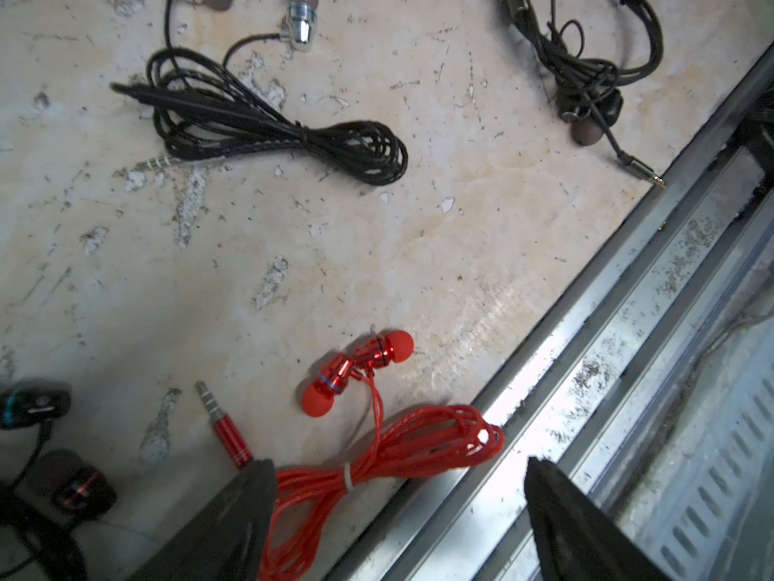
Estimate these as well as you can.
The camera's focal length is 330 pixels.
### Would moving the gripper left in the camera's view bring it closer to the black earphone coil seen at <269, 130>?
Yes

### Measuring how far the black earphone coil seen at <269, 130> is from the wired earphones seen at <428, 441>, with the tape's end hooked on the black earphone coil seen at <269, 130>, which way does the tape run across the photo: right or left?
Right

